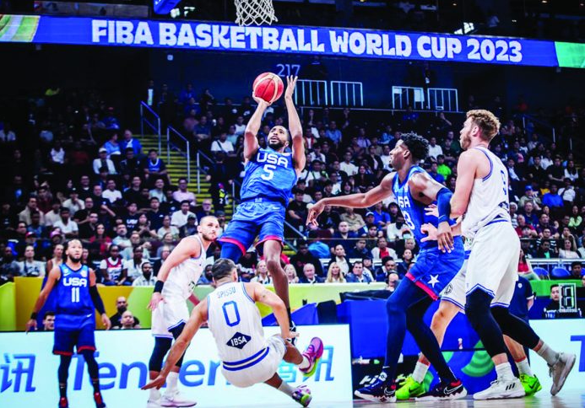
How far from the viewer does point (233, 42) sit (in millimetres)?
18702

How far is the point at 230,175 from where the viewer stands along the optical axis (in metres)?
18.3

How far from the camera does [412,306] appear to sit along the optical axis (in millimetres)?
7161

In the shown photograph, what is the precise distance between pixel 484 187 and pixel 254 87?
2756 millimetres

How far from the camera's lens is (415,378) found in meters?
7.35

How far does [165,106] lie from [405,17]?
8.54m

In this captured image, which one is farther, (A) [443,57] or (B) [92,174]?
(A) [443,57]

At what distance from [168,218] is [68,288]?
546 cm

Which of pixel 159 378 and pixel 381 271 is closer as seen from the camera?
pixel 159 378

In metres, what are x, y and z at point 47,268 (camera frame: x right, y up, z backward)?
(-3.40, -0.90, -10.97)

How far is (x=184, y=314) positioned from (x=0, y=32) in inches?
421

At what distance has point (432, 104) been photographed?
81.5 feet

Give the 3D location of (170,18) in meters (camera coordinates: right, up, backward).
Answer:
(-2.83, 4.32, -18.42)

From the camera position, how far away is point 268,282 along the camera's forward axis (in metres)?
13.2

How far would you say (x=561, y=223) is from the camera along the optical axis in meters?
19.1

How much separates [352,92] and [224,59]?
4147 millimetres

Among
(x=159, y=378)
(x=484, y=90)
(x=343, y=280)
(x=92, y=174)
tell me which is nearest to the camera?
(x=159, y=378)

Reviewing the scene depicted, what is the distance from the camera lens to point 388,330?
23.1ft

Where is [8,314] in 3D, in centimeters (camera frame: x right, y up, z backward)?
(-418, -162, -1165)

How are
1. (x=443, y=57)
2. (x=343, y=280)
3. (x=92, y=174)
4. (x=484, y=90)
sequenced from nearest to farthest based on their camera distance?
(x=343, y=280), (x=92, y=174), (x=443, y=57), (x=484, y=90)

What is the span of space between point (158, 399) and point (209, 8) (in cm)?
1534

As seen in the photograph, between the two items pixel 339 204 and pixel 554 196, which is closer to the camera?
pixel 339 204

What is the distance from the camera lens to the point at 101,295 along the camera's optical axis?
39.5 ft
